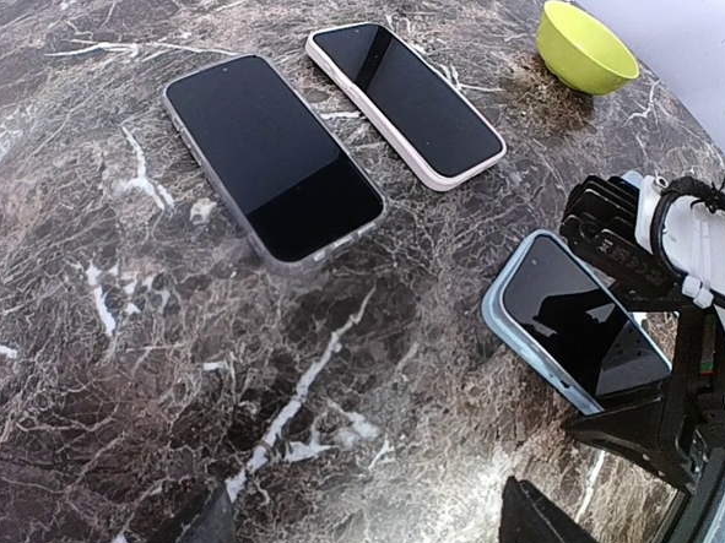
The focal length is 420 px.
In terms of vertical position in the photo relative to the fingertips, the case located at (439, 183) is further up.
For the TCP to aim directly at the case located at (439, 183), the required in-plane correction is 4.4 cm right and 4.5 cm up.
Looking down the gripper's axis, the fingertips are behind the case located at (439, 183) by 18.0 cm.
